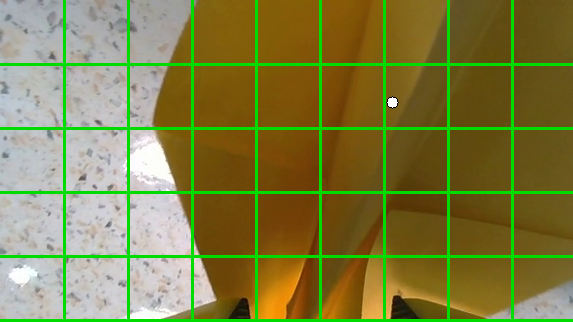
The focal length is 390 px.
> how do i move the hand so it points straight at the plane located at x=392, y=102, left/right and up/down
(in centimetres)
2 cm to the right / 5 cm up
